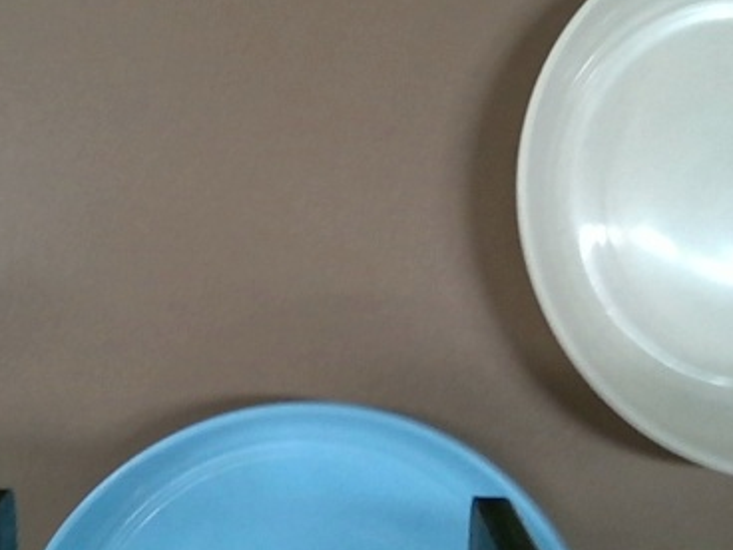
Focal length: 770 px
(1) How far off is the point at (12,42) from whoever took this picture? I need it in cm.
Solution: 26.9
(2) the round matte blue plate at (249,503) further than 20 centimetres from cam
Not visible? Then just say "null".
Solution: yes
